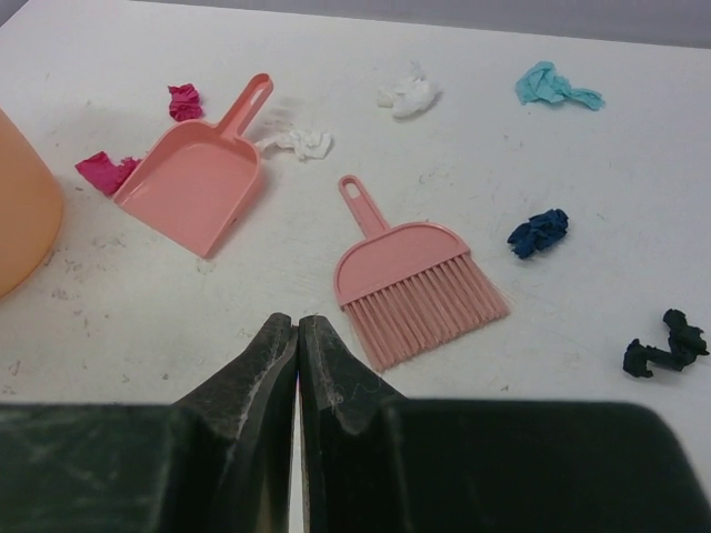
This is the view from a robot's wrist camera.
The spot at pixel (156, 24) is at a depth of 683 mm.
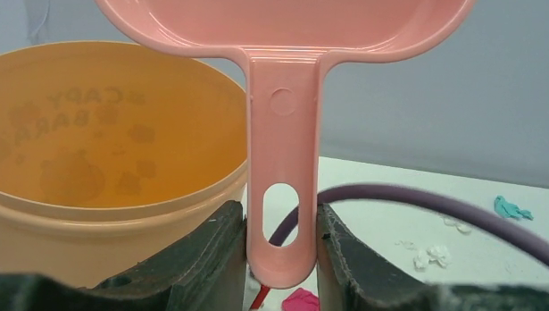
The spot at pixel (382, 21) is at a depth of 151 mm.
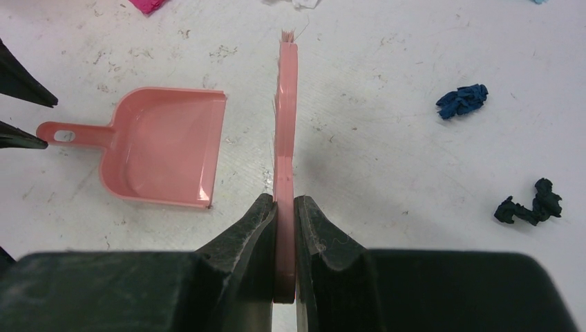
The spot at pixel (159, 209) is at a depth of 344 mm.
